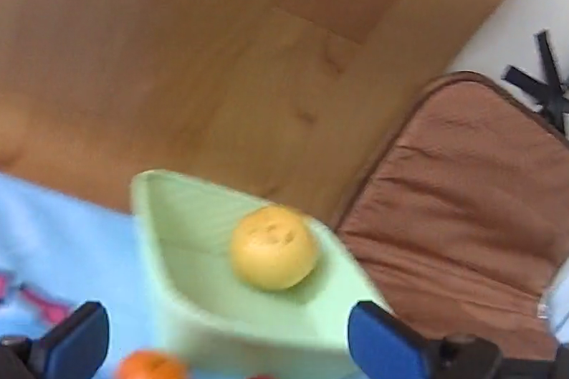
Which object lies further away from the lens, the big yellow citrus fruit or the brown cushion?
The brown cushion
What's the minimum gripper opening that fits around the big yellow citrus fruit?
7 centimetres
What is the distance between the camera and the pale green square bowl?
27 centimetres
